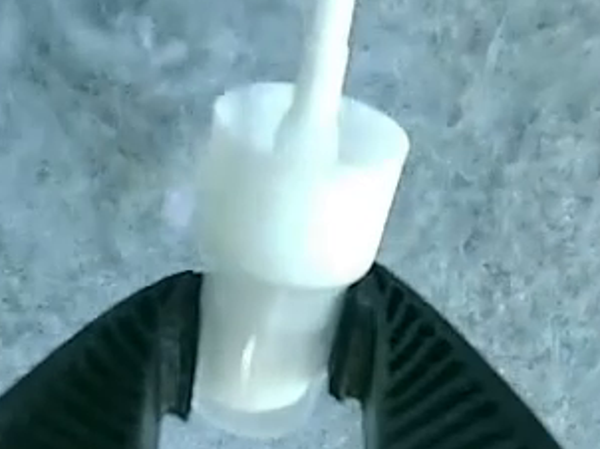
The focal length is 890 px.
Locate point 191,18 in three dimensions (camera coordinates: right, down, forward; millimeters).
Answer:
(-24, -45, 193)

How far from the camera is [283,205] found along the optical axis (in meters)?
0.119

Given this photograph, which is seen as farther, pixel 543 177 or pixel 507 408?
pixel 543 177

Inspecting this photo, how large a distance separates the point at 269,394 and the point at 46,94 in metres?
0.097

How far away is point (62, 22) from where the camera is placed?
190 mm

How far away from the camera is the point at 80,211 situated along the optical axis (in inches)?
8.05

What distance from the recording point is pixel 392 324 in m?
0.117

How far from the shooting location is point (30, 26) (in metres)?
0.189

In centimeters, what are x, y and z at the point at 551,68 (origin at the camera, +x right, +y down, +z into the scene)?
(5.9, -3.7, 20.8)

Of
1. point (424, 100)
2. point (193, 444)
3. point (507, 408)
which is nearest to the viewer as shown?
point (507, 408)

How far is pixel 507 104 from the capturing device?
209 mm

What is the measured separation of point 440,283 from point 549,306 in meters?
0.030

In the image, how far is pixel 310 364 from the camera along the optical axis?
0.129 meters

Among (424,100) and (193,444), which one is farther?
(193,444)

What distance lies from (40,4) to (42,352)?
0.081 m

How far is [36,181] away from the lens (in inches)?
7.90

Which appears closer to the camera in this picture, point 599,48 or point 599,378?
point 599,48

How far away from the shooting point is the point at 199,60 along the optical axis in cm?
19.6

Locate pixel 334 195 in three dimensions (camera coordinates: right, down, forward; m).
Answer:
(0.005, -0.004, 0.119)

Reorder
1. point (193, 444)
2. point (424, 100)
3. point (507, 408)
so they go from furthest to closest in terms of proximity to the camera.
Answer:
point (193, 444) → point (424, 100) → point (507, 408)

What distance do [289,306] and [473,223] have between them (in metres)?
0.105

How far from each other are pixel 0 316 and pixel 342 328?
112 mm
